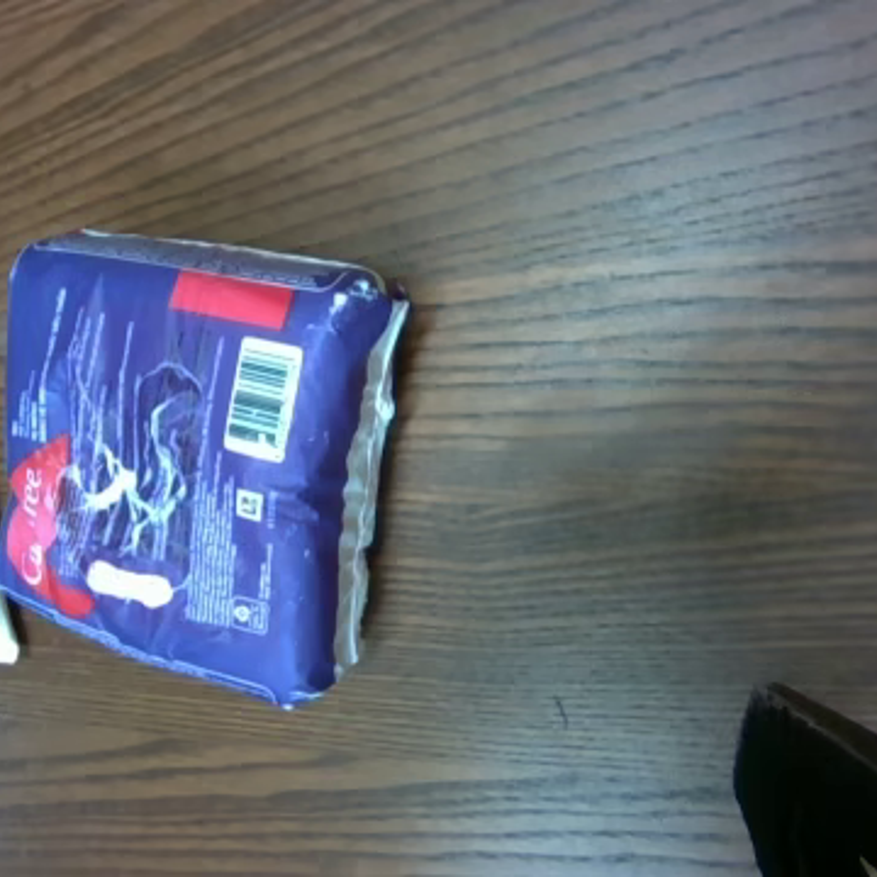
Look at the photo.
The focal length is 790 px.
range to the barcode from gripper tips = 13.9cm.
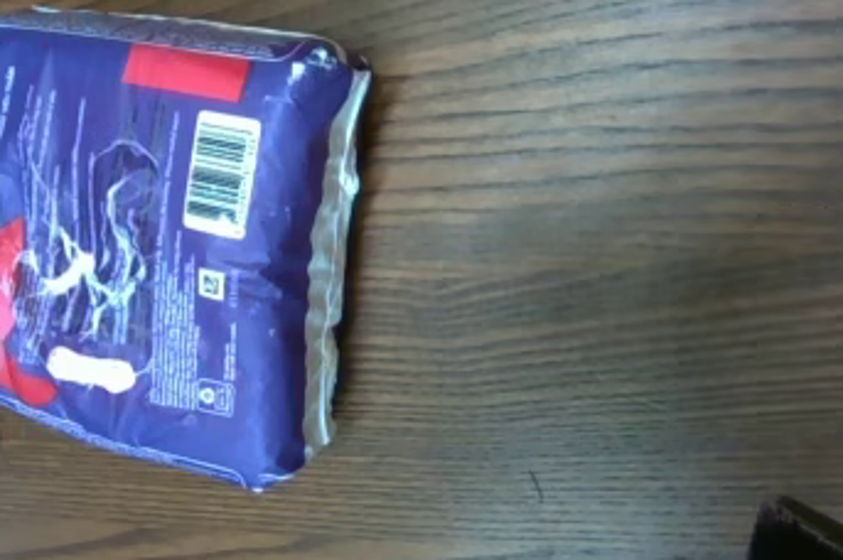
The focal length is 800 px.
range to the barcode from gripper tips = 14.1cm.
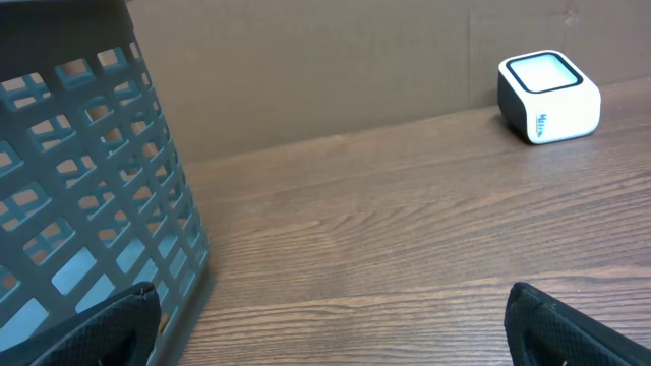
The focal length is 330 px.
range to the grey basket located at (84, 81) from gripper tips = 21.5cm.
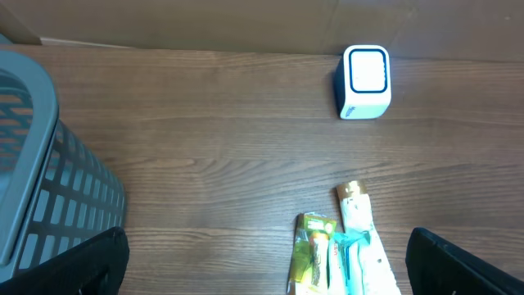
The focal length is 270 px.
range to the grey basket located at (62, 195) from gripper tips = 25.6cm.
